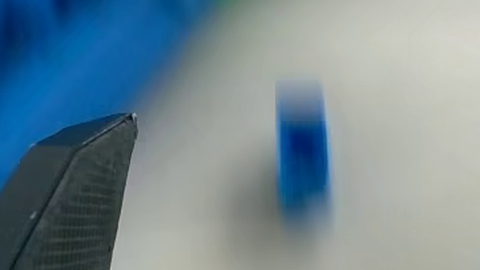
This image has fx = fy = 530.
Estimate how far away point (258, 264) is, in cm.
16.4
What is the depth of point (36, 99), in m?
0.150
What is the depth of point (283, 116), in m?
0.174
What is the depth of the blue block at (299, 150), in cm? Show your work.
True size ≈ 1.5 cm
Opposite edges: (278, 151), (328, 150)
Size in pixels = √((328 - 278)² + (151 - 150)²) = 50 px
Depth = focal length × true size / size in pixels = 530 × 1.5 / 50 = 15.9 cm
